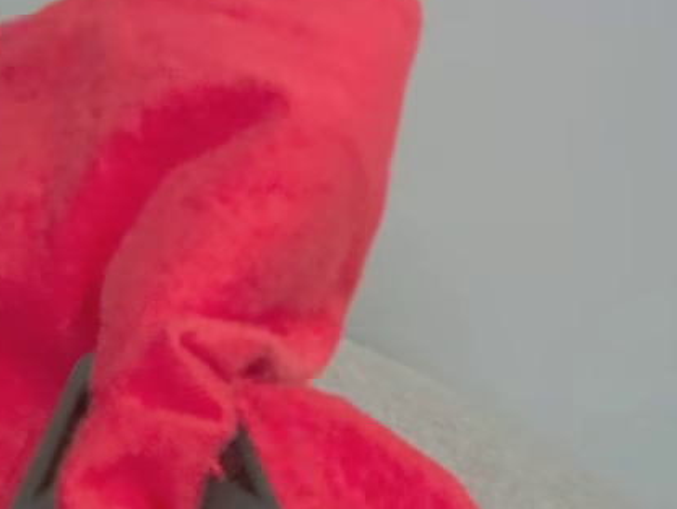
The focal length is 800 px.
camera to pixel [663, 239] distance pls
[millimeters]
559mm
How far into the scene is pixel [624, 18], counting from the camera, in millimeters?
470mm
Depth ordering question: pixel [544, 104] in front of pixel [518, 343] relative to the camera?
yes
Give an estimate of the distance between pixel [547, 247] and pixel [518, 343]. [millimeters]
91mm
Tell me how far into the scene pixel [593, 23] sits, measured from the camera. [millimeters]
471mm
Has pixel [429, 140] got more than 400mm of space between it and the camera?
yes
